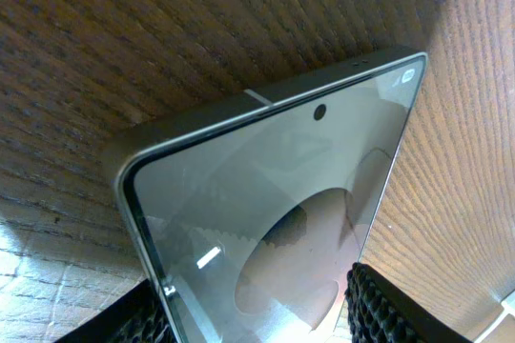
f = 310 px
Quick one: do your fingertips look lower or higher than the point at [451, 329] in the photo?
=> higher
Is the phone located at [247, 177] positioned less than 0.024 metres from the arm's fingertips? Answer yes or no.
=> no
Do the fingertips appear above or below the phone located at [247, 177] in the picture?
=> below
